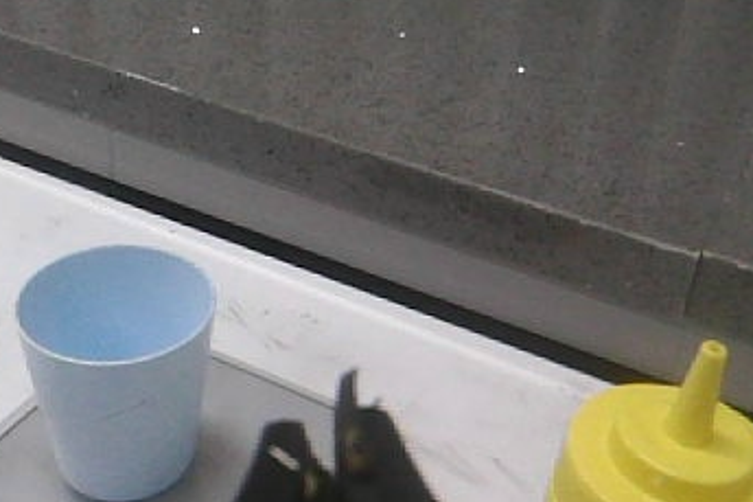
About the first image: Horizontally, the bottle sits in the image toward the right.
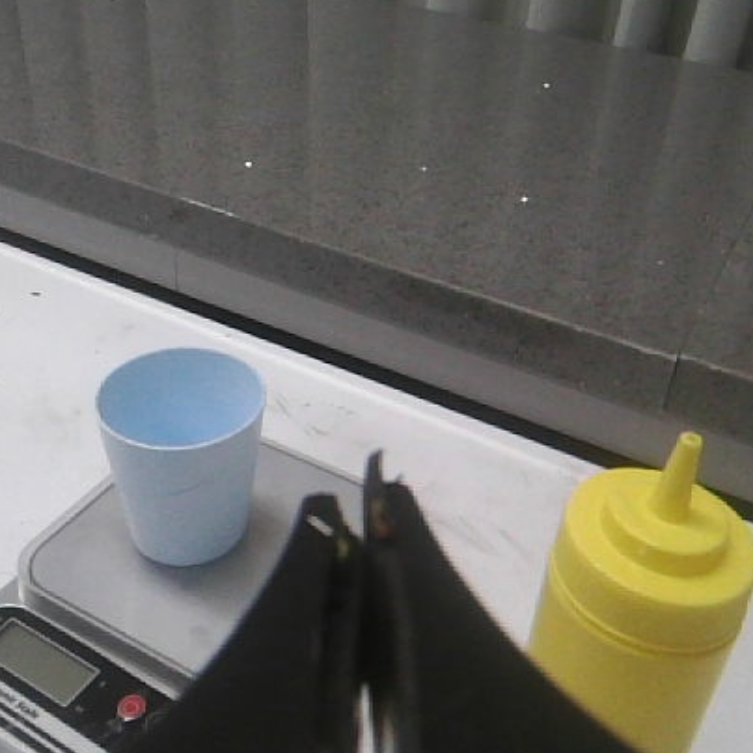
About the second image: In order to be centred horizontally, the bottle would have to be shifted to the left.
